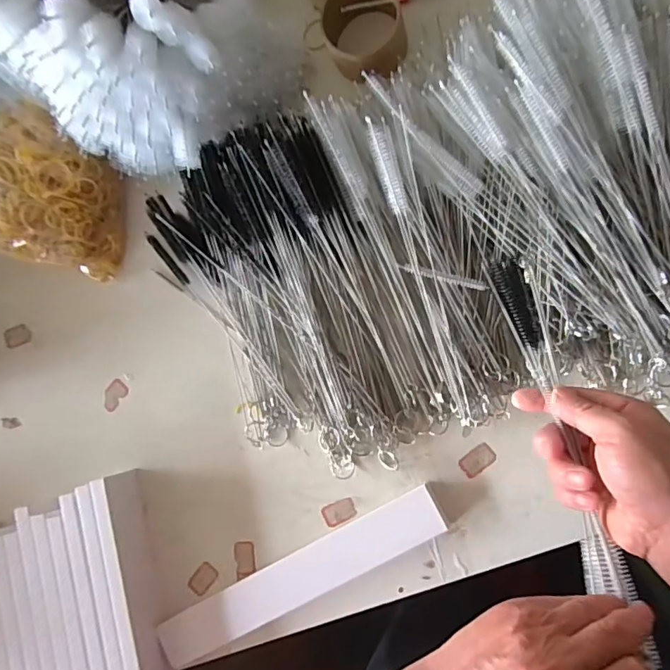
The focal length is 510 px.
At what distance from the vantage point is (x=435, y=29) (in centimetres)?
52.7

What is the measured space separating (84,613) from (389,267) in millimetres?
479

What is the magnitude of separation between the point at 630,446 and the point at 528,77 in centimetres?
31.0

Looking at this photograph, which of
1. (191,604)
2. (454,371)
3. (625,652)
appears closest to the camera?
(625,652)

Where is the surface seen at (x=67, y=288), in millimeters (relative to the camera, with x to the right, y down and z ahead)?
(-298, -50, 642)

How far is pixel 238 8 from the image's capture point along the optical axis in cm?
48.3

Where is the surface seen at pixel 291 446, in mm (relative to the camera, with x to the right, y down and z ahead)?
(-43, 122, 555)

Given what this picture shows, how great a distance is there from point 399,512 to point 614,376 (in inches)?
9.84

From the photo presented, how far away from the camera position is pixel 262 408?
1.833 ft

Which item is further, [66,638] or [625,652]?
[66,638]

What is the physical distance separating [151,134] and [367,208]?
212mm

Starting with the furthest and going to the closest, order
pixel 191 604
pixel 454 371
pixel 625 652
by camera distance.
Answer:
pixel 191 604 > pixel 454 371 > pixel 625 652

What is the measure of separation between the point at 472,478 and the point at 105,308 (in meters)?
0.458

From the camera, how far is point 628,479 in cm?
27.4

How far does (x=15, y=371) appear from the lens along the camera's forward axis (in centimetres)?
66.9

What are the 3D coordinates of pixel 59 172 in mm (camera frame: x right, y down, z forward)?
(-273, -161, 580)

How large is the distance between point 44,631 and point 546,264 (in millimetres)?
647

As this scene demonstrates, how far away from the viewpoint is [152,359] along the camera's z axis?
0.622 metres

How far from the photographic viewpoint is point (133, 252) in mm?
626

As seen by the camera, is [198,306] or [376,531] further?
[198,306]

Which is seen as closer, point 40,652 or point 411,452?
point 411,452

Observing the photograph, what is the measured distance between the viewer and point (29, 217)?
1.910 ft

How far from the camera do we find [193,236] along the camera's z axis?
1.913 ft
